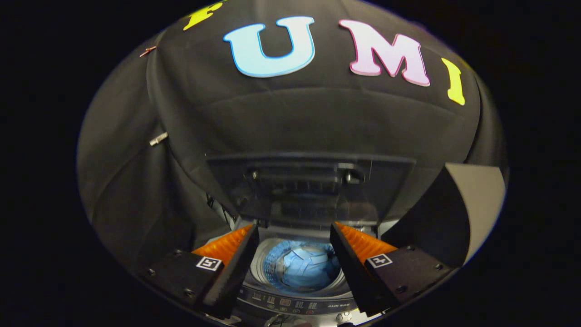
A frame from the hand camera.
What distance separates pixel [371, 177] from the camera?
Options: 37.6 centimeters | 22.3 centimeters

22.3 centimeters

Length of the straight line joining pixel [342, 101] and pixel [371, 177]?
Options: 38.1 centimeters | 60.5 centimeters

38.1 centimeters

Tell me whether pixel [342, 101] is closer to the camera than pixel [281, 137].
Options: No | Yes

Yes

